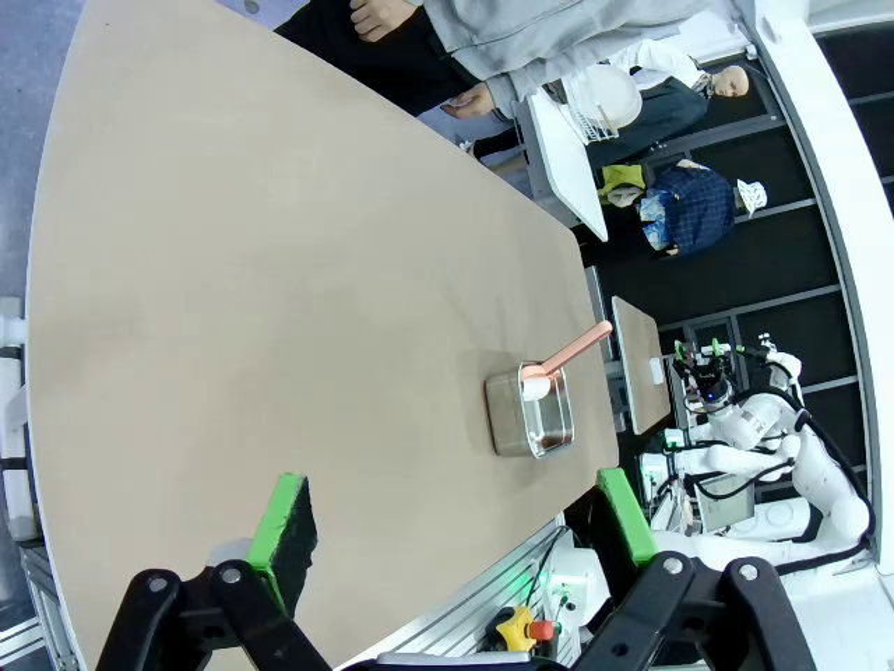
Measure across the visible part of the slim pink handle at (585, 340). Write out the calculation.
Actual size ≈ 11.0 cm
Opposite edges: (543, 369), (610, 324)
Size in pixels = √((610 − 543)² + (369 − 324)²) = 81 px
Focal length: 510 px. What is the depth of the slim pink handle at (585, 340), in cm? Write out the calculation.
Distance = focal length × actual size ÷ size in pixels = 510 × 11.0 ÷ 81 = 69.3 cm
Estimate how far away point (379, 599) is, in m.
0.408
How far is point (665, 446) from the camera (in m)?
2.612
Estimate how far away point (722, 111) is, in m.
3.741
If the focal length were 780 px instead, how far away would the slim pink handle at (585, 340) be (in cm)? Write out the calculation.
Distance = focal length × actual size ÷ size in pixels = 780 × 11.0 ÷ 81 = 105.9 cm
